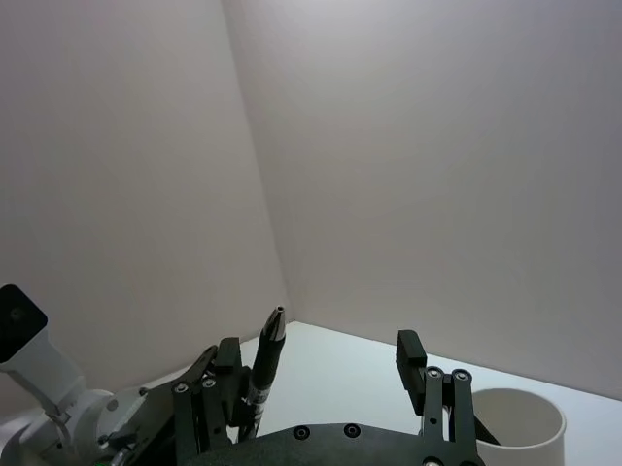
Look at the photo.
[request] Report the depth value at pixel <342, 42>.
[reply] 66.5 centimeters.
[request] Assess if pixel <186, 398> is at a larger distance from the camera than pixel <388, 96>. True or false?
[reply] False.
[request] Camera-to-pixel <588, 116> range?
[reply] 43.1 centimeters.
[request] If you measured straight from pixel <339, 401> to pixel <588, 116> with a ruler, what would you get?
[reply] 51.6 centimeters.
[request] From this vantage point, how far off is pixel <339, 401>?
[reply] 61.1 centimeters.
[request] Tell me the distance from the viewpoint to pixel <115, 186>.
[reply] 74.1 centimeters.
